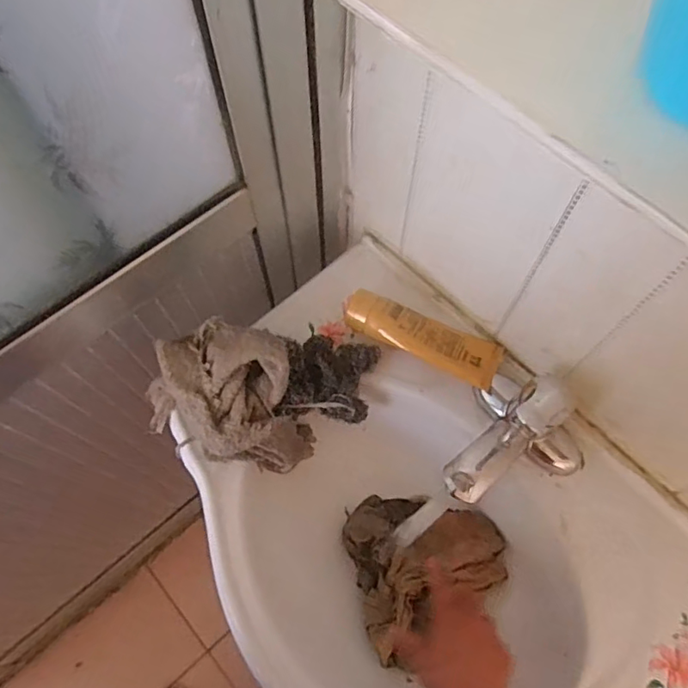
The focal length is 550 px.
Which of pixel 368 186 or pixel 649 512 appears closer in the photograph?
pixel 649 512

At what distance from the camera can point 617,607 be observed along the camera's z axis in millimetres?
536

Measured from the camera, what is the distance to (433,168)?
0.527 metres

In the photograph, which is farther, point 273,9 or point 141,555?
point 141,555

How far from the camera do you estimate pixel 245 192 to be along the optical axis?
57.3 centimetres

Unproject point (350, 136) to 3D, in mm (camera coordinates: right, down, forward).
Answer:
(7, -225, 598)

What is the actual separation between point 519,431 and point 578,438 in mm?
76

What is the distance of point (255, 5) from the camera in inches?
16.34

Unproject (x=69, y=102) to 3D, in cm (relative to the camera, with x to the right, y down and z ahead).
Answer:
(-18.9, -16.6, 37.9)

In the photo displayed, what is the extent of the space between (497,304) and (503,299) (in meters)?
0.015

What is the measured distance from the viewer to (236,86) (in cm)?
46.2

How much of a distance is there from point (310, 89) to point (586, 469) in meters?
0.474

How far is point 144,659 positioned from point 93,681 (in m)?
0.113

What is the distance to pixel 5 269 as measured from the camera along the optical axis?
1.451 ft

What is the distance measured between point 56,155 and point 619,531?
0.611 m

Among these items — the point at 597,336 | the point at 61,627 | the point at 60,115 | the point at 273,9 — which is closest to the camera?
the point at 60,115

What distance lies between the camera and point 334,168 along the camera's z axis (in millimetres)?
642

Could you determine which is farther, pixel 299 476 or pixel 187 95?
pixel 299 476

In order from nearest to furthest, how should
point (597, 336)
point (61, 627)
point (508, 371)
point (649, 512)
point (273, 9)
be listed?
point (273, 9)
point (597, 336)
point (649, 512)
point (508, 371)
point (61, 627)

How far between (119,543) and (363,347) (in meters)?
0.796

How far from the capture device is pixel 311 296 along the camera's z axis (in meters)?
0.695

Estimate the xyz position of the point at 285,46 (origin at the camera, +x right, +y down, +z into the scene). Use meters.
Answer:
(-0.048, -0.248, 0.459)

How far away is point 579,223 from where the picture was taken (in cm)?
42.7
